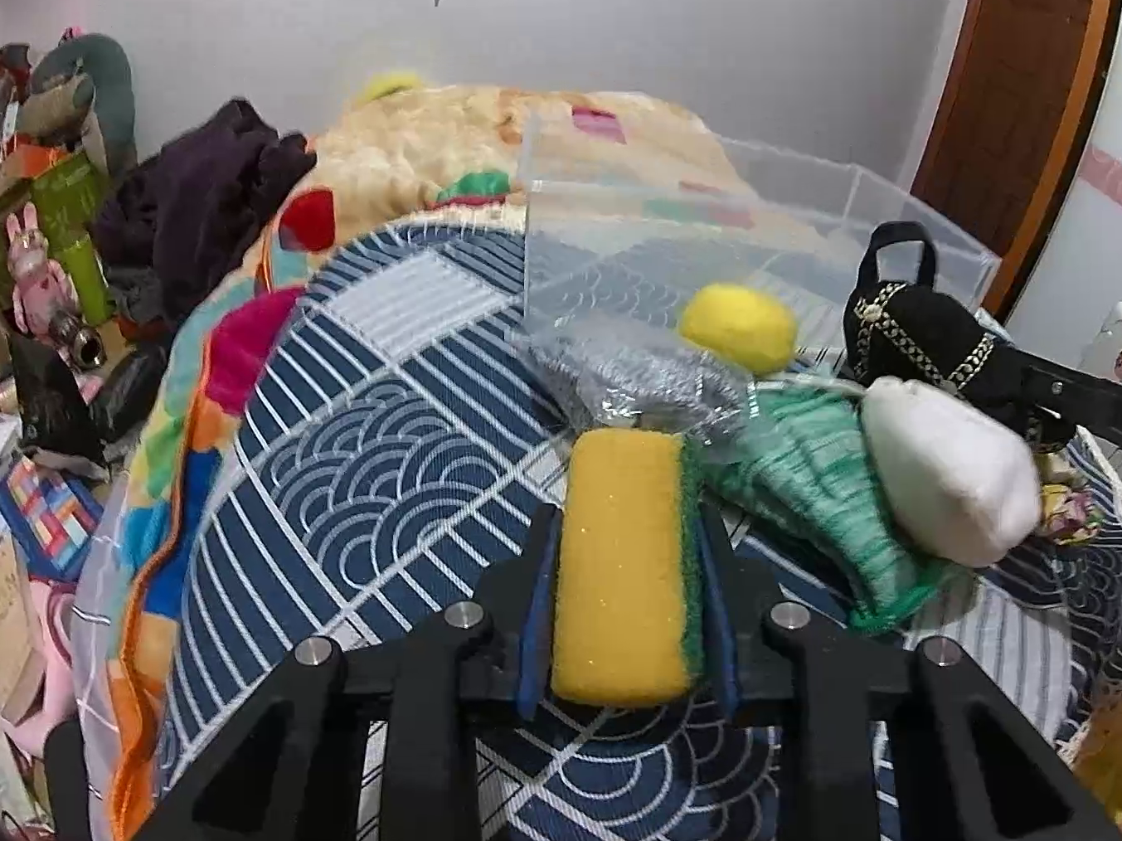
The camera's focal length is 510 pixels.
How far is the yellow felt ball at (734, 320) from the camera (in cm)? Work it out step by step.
Real span ≈ 4.7 cm
Opposite edges: (691, 299), (796, 352)
Span in the image = √((796 − 691)² + (352 − 299)²) = 118 px
Depth = focal length × real span ÷ span in the image = 510 × 4.7 ÷ 118 = 20.3 cm
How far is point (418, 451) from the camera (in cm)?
16.8
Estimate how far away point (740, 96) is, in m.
1.567
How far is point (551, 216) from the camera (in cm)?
18.6
